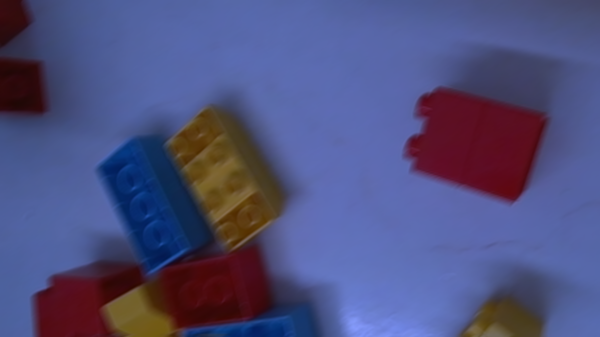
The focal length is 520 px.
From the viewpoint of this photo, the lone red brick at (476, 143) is 0.180 metres away.
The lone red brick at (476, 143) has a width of 0.040 metres.
